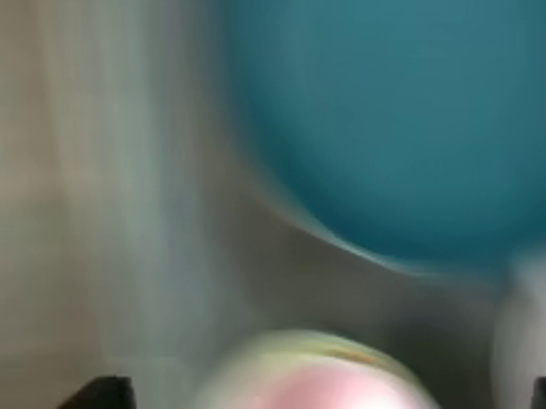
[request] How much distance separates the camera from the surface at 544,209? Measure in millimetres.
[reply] Estimated at 347 millimetres.
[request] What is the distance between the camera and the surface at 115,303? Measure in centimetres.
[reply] I'd estimate 39.3 centimetres.
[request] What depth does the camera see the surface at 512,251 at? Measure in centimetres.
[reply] 33.9 centimetres or so.
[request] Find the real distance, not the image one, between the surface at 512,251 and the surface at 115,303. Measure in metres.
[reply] About 0.185 metres.
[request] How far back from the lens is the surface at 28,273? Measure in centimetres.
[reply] The camera is 39.5 centimetres from the surface at 28,273.
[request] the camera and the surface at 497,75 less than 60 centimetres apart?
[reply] Yes
